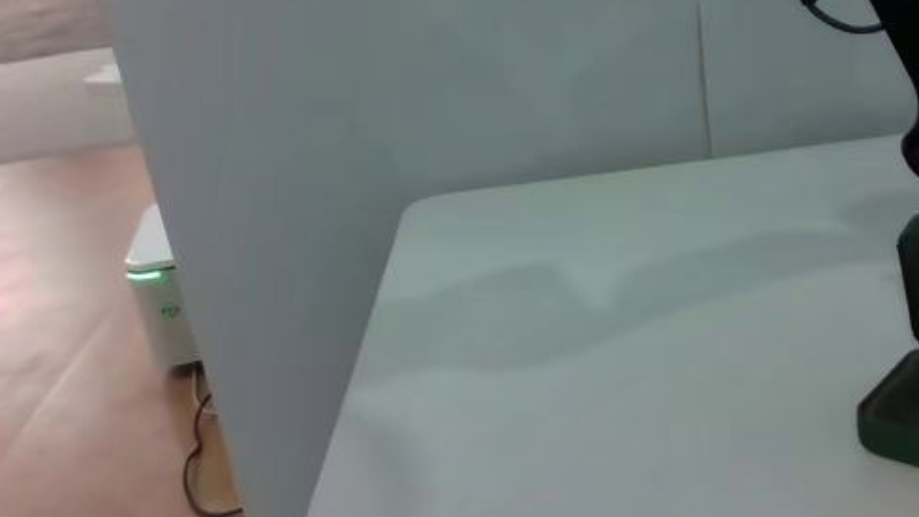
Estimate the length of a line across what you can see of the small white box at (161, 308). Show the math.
Actual size ≈ 30.2 cm
Opposite edges: (139, 227), (177, 365)
Apparent size = √((177 − 139)² + (365 − 227)²) = 143 px
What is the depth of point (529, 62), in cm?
81.3
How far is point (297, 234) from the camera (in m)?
0.859
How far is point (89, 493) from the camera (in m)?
1.870
